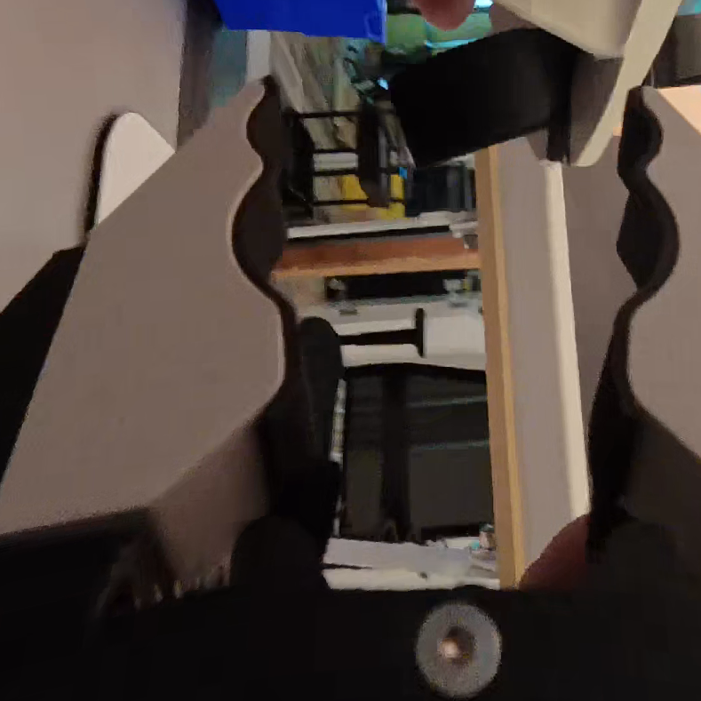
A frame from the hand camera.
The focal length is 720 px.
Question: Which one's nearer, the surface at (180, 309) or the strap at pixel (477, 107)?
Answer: surface at (180, 309)

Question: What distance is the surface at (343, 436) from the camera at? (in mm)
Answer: 2136

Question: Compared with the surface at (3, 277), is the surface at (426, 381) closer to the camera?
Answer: No

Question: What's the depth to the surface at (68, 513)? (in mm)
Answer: 72

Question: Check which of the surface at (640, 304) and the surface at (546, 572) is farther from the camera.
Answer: surface at (546, 572)

